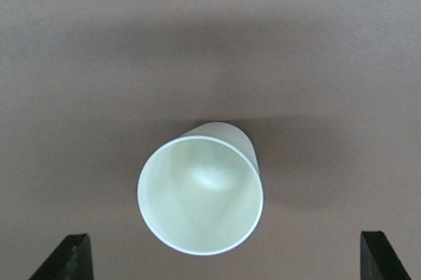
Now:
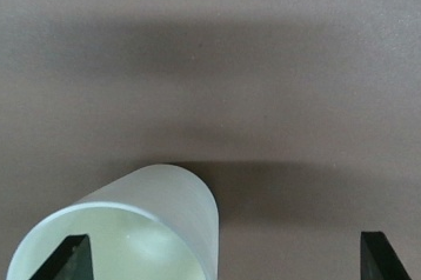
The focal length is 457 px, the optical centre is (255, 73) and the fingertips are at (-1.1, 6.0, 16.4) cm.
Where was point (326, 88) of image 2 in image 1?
[323, 64]
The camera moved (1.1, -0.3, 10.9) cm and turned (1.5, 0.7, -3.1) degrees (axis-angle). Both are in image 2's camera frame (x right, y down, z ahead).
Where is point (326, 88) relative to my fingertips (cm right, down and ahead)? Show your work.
Match in image 1: (323, 64)
Lens distortion: small
Corrected for the turn = (323, 64) rotated by (-1.5, -0.7, 3.1) degrees = (317, 79)
Shift in x = 317 - 326 = -9 px, too small to triangulate
Depth by eye: about 22.9 cm
Right of the camera = (x - centre x) * depth / focal length = (326 - 255) * 22.9 / 457 = 3.6 cm
Down from the camera = (y - centre y) * depth / focal length = (88 - 73) * 22.9 / 457 = 0.8 cm
Offset = (right, down, depth) - fingertips = (3.6, 0.8, 22.9) - (-1.1, 6.0, 16.4) = (4.7, -5.2, 6.5) cm
Is that point where the fingertips would close? no
